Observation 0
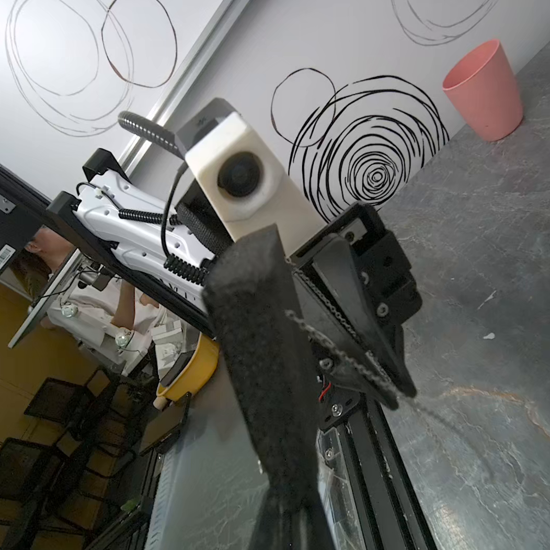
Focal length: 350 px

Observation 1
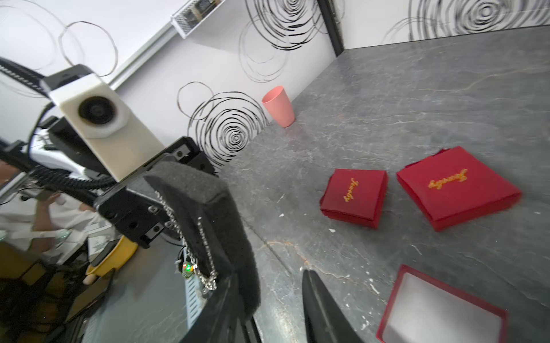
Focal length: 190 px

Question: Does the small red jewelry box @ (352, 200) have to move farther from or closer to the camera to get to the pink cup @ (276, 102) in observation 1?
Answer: Farther

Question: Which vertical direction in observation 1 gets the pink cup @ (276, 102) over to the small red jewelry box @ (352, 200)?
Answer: Down

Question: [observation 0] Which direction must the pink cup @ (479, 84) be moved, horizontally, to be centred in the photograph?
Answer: Left

